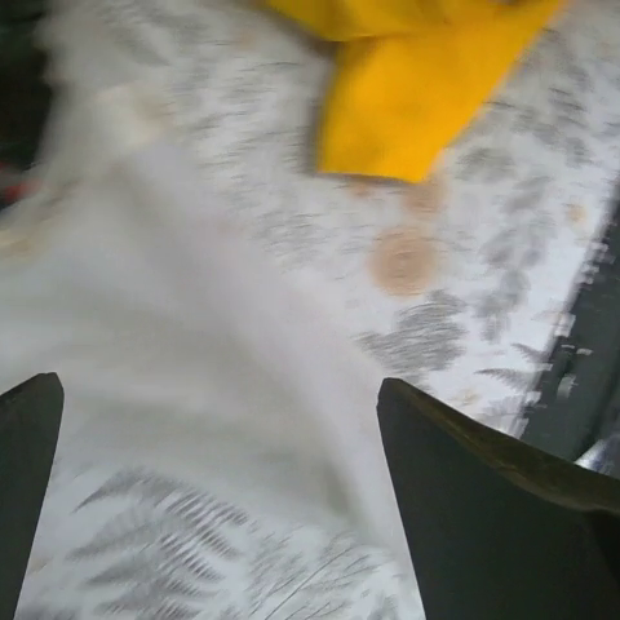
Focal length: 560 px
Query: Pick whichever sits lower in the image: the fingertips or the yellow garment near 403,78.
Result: the fingertips
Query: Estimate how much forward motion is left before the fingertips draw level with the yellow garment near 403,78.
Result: approximately 7.8 inches
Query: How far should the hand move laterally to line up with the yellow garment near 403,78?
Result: right 3.6 inches
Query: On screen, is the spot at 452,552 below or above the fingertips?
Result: below
